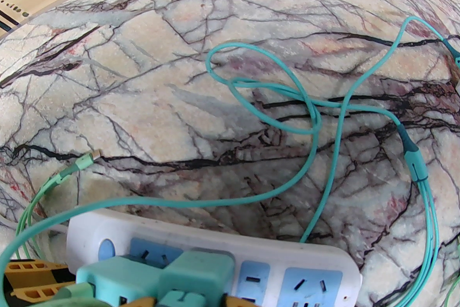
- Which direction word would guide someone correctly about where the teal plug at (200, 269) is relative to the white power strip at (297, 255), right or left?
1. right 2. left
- 2
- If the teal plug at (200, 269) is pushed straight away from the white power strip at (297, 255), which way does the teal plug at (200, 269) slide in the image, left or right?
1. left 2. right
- 1
